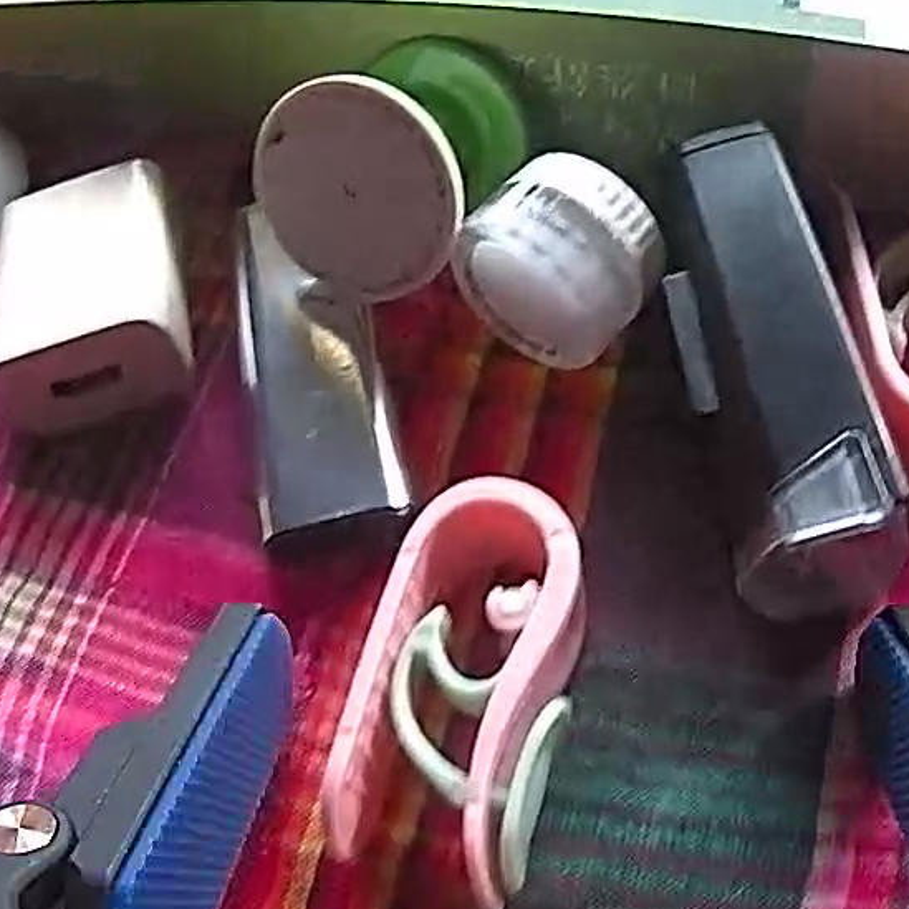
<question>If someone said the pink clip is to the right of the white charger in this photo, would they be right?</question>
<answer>yes</answer>
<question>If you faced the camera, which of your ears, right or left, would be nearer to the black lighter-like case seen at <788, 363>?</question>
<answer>left</answer>
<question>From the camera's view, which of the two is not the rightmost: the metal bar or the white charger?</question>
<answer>the white charger</answer>
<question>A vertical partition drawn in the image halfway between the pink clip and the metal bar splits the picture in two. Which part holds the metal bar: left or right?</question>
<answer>left</answer>
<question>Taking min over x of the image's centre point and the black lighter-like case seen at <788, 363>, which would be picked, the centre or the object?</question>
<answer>the centre</answer>
